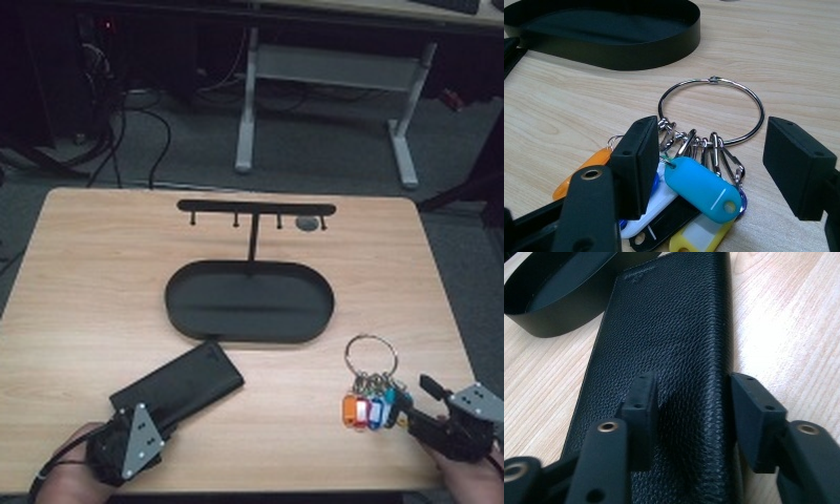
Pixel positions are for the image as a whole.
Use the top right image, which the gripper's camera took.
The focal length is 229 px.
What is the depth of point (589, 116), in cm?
19.8
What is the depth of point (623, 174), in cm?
7.2
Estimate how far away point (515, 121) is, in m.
0.198
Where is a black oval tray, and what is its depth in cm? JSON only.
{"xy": [629, 50], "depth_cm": 22.9}
